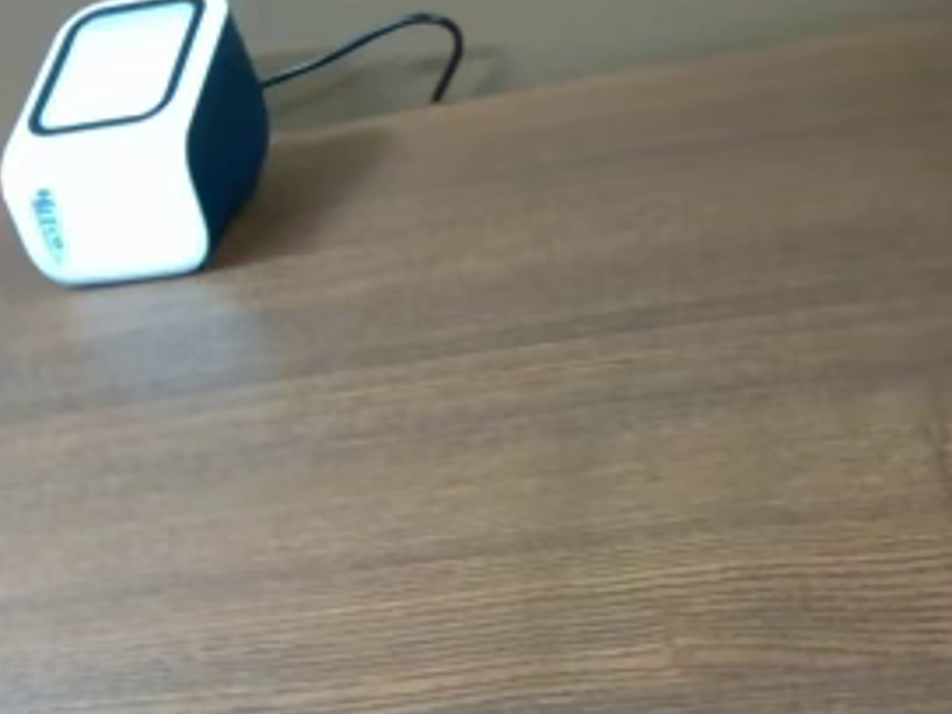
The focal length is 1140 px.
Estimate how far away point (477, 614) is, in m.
0.303
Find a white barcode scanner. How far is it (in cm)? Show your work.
Pixel: (138, 138)
Edge pixels: (3, 159), (266, 116)
Apparent span = sqrt((266 - 3)^2 + (159 - 116)^2) = 266 px
Physical span: about 11.3 cm
Depth = focal length * physical span / apparent span = 1140 * 11.3 / 266 = 48.4 cm
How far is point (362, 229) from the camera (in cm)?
49.4
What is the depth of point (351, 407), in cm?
39.0
